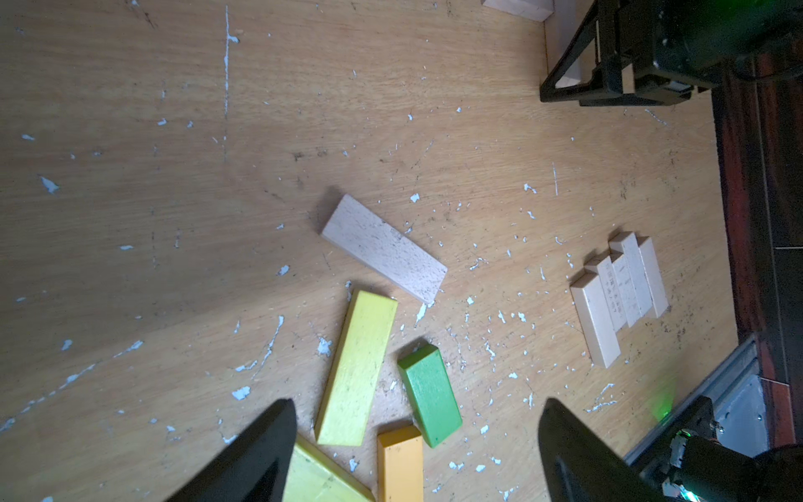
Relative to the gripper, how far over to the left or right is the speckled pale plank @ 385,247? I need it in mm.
16 to the left
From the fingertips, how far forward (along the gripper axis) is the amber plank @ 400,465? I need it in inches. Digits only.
1.9
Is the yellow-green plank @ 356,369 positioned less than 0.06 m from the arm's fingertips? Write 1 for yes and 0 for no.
0
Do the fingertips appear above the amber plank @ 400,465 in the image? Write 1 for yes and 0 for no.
1
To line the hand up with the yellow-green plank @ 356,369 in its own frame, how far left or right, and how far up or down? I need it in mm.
34 to the left; 54 down
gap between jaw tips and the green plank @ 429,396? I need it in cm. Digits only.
11.6
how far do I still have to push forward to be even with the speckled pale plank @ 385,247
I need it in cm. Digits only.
10.9
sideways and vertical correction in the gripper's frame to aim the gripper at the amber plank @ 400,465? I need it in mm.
7 to the left; 118 down
